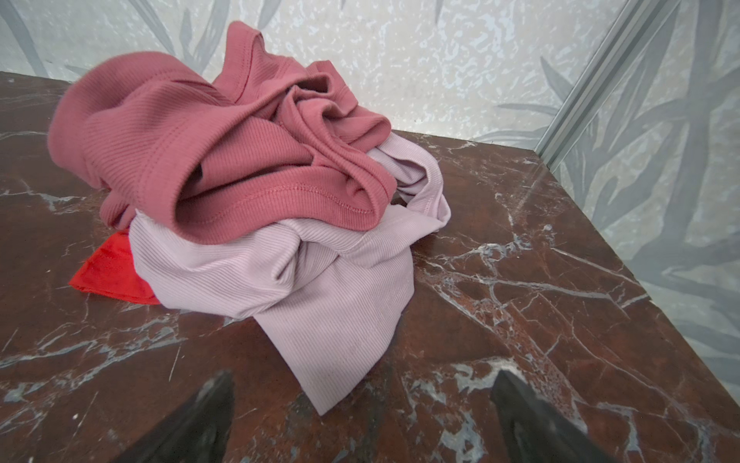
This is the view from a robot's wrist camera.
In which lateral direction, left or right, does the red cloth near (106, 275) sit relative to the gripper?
left
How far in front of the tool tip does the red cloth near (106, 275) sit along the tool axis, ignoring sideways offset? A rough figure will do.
0.09 m
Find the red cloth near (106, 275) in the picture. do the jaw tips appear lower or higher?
lower
